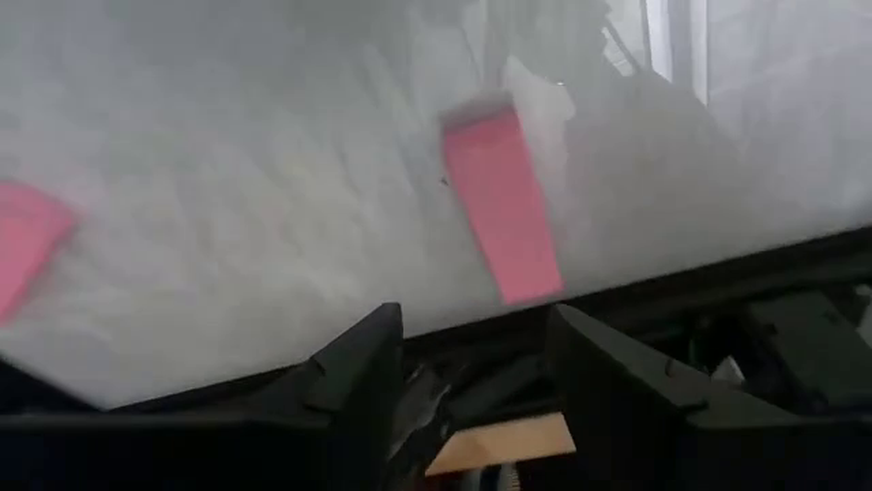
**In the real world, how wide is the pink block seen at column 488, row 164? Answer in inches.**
1.1 in

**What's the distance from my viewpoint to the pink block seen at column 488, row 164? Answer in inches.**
6.3 in

